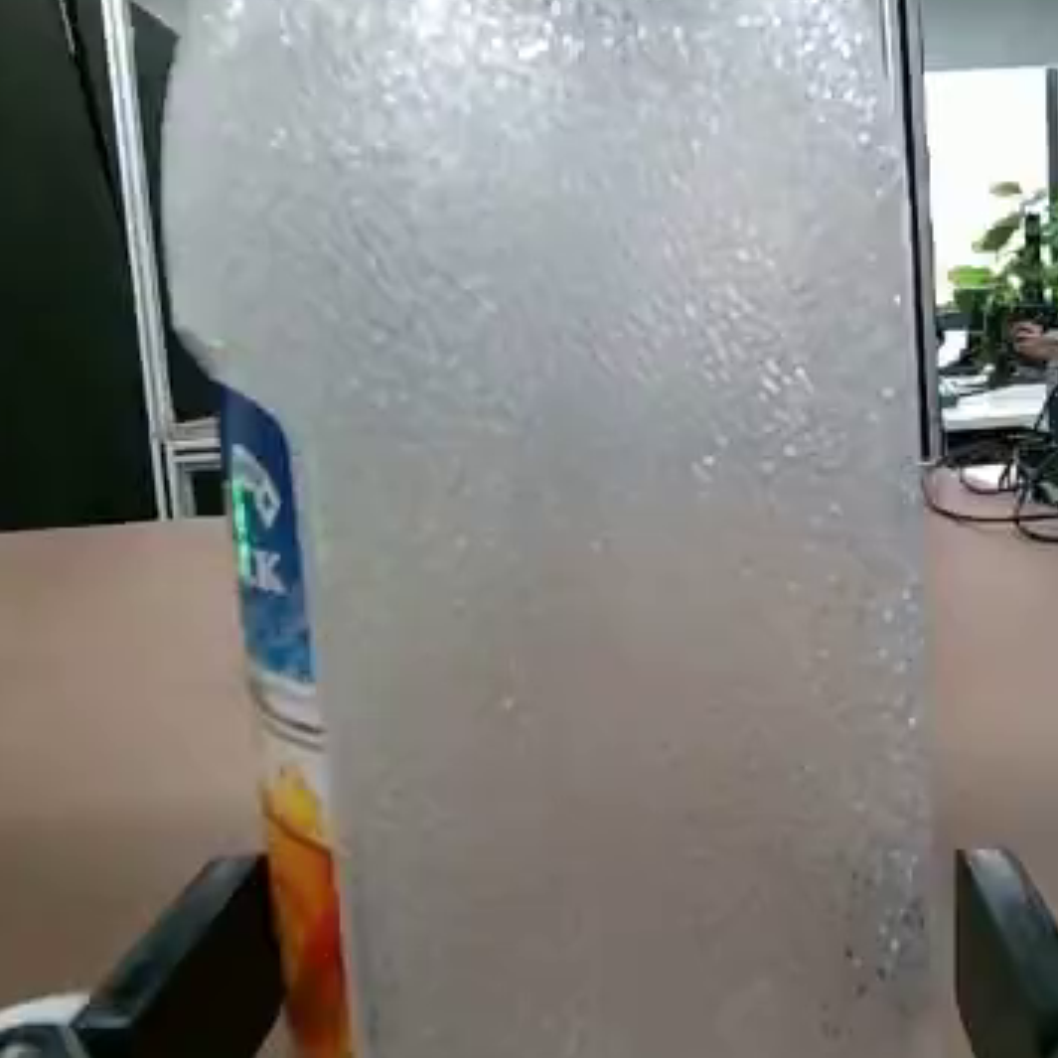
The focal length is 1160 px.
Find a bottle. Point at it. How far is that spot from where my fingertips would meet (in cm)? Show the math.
Where the fingertips would meet: pixel (626, 865), depth ≈ 15.6 cm
Bottle: pixel (579, 430), depth ≈ 10.9 cm
Ahead = object depth − fingertip depth = 10.9 − 15.6 = -4.7 cm
Right of the fingertips ≈ -0.2 cm
Down from the fingertips ≈ -5.7 cm
Total distance = √(ahead² + right² + down²) = √((-4.7)² + (-0.2)² + (-5.7)²) = 7.4 cm
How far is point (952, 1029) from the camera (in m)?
0.287
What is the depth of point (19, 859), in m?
0.415
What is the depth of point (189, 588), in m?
0.895
